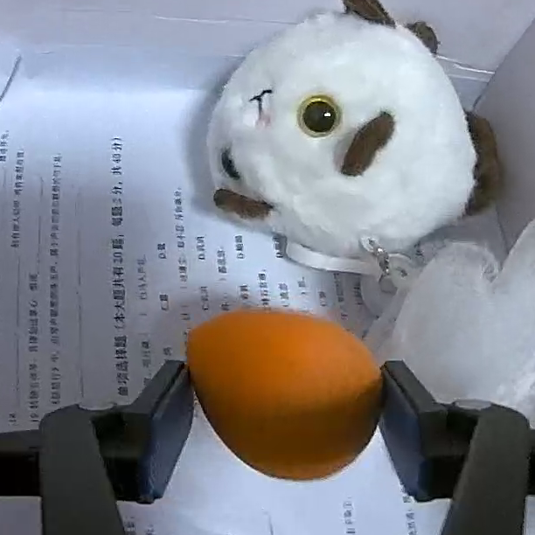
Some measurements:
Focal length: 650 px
To fit around the white plush toy, the fingers should spread 0.074 metres.
The distance separating the white plush toy seen at [346, 143] and the orange sponge seen at [288, 388] is roughly 0.066 metres.
